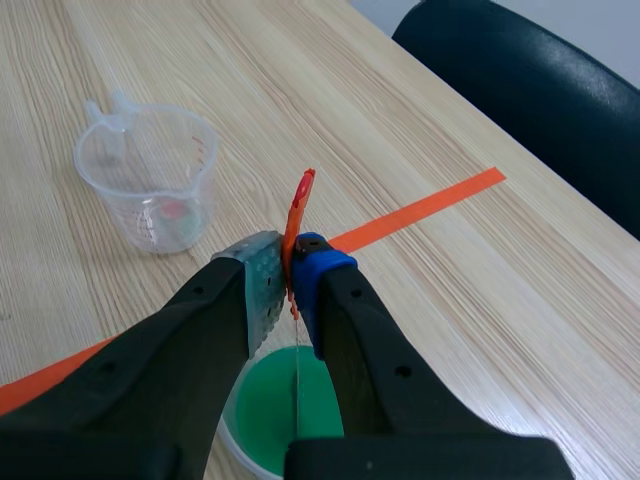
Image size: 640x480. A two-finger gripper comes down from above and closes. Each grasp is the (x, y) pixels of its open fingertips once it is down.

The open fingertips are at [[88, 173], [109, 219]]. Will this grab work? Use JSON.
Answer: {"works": false, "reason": "too_narrow"}

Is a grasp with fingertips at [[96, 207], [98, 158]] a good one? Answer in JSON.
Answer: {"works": false, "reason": "too_narrow"}

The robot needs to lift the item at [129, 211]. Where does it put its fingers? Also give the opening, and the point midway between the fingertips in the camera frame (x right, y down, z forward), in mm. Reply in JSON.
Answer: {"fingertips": [[61, 198], [135, 192]], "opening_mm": 49, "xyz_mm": [-161, -30, 275]}

